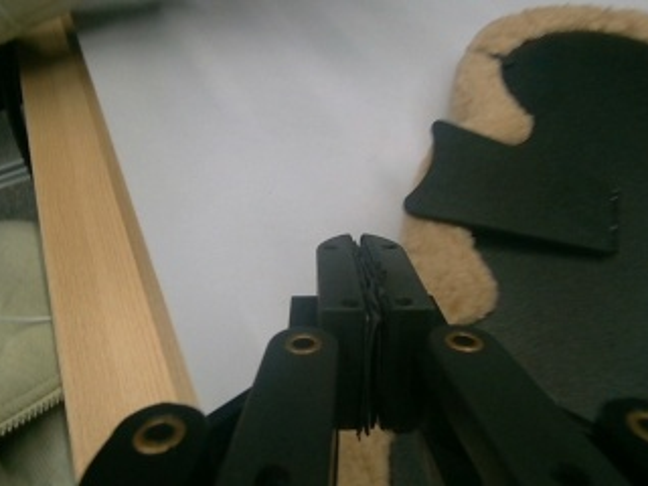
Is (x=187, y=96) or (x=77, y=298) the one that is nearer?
(x=77, y=298)

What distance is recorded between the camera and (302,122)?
0.227 m

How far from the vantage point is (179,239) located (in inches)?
7.43

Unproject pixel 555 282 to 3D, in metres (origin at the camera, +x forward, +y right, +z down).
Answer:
(0.142, 0.074, 0.013)

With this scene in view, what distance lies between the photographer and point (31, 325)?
20.7cm

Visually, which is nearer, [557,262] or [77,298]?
[557,262]

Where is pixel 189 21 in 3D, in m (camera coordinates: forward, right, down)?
(0.284, -0.088, -0.145)

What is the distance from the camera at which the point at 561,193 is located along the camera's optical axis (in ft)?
0.526

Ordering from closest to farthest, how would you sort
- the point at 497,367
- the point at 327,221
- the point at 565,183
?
the point at 497,367 < the point at 565,183 < the point at 327,221

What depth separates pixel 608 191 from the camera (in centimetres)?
16.1

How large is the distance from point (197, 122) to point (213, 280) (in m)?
0.097

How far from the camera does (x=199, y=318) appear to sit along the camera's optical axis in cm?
16.8

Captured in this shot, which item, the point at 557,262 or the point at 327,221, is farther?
the point at 327,221

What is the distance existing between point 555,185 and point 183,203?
15.4 centimetres

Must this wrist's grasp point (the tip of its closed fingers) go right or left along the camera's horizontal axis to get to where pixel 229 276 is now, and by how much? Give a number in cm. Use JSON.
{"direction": "left", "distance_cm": 4.5}

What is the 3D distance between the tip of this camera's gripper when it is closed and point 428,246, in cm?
4.6

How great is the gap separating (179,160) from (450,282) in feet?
0.472

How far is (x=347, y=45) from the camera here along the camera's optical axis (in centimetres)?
26.5

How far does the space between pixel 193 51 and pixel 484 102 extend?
0.175m

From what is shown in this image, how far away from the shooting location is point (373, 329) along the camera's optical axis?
0.077 meters

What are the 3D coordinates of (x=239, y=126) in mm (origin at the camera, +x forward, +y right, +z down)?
(227, -44, -60)

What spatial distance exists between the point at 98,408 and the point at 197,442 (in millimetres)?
145

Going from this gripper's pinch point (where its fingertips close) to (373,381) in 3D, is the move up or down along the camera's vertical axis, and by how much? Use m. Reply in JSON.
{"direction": "down", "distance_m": 0.018}

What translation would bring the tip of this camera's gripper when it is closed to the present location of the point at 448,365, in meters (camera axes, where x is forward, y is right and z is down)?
(-0.050, 0.011, 0.011)

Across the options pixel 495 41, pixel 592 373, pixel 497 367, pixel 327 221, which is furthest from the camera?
pixel 495 41

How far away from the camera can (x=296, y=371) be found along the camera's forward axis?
0.062m

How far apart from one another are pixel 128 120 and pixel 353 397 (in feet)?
0.693
